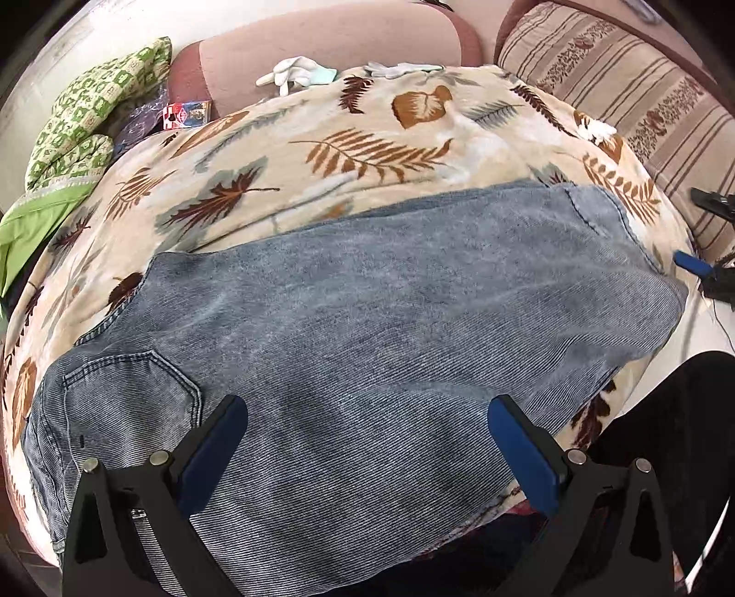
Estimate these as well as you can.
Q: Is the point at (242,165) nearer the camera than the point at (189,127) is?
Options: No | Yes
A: Yes
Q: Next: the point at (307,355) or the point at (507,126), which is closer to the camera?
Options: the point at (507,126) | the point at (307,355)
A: the point at (307,355)
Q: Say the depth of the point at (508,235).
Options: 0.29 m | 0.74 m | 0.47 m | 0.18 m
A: 0.18 m
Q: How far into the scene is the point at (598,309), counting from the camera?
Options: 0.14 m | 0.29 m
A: 0.14 m
